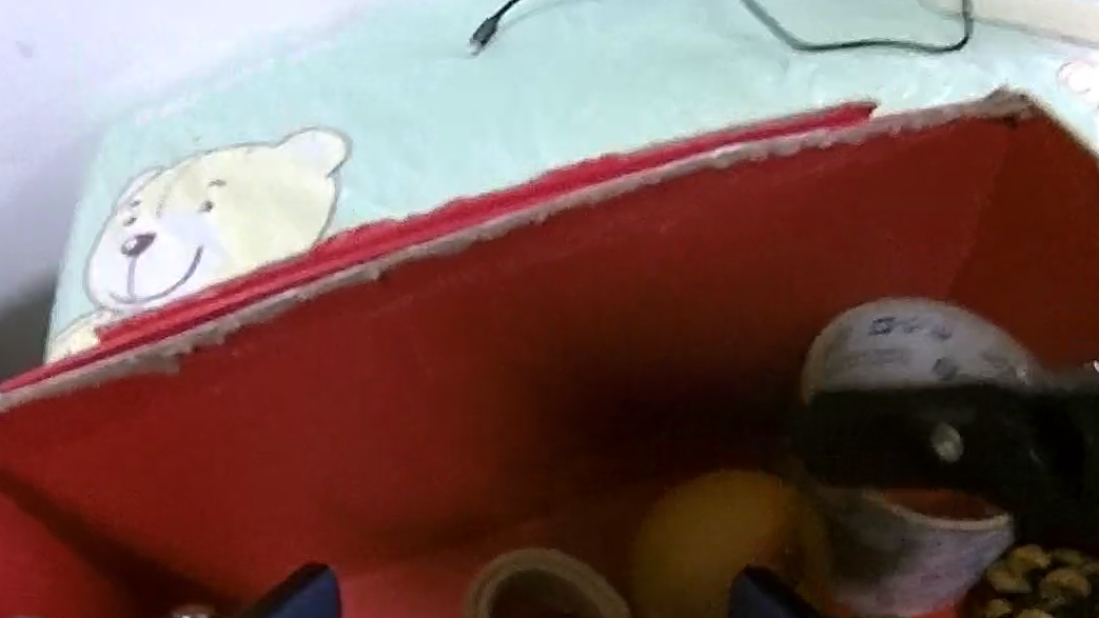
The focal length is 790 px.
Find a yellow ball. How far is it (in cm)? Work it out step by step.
Pixel: (718, 525)
Opposite edges: (630, 591), (821, 518)
Size in pixels = sqrt((821 - 630)^2 + (591 - 518)^2) = 204 px
Real size: about 5.3 cm
Distance = focal length * real size / size in pixels = 790 * 5.3 / 204 = 20.5 cm
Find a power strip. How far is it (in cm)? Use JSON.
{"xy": [1080, 7], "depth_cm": 40.1}
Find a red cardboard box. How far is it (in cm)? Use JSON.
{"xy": [407, 402], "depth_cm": 18.8}
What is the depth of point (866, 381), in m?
0.25
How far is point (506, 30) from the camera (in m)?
0.45
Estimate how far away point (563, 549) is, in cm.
24.7
